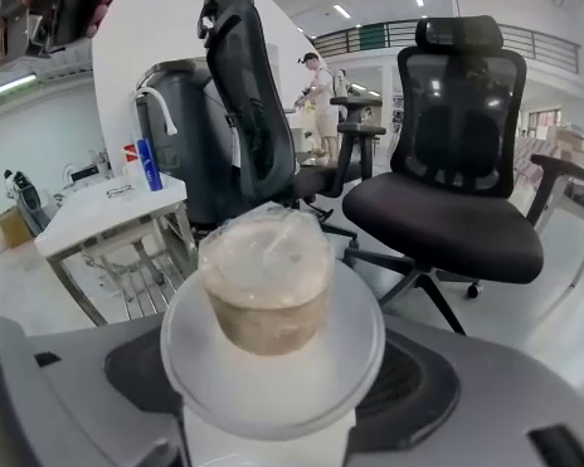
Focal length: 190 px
Is the point at [300, 180] located more distant from the camera compared to the point at [129, 217]? Answer in JSON.
Answer:
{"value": true}
Need to know the nearer one: the point at [149, 246] or the point at [185, 67]. Answer in JSON.
Answer:
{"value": "point at [185, 67]"}
please estimate depth for the point at [166, 62]
Measure in centimetres. Answer in JSON.
Answer:
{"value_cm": 57.8}
Report the depth value at the point at [268, 123]. Measure in centimetres. Answer in JSON.
Answer:
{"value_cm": 55.3}
Say the depth of the point at [184, 113]. Measure in centimetres. Answer in JSON.
Answer:
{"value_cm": 74.3}
What is the distance between the point at [185, 67] and the point at [184, 113], measured point to point? Measure in centimetres. Answer in JSON.
Answer:
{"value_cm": 23.7}
Calculate the distance from the point at [129, 217] to the point at [300, 180]. Measure in centimetres. Answer in JSON.
Answer:
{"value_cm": 57.1}
